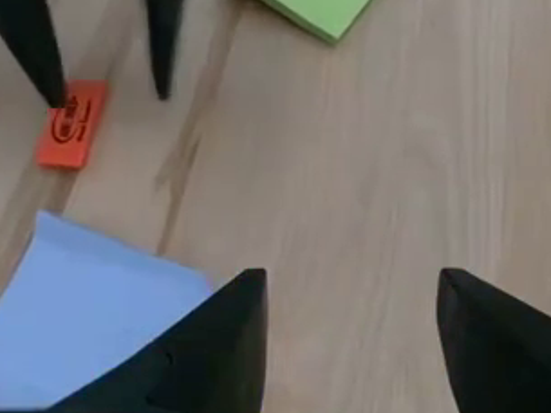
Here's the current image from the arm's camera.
**What's the camera's distance to point [288, 163]?**
26 cm

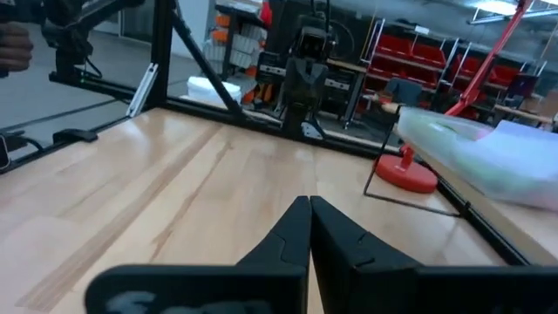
**What's the camera's distance to point [254, 160]?**
57 cm

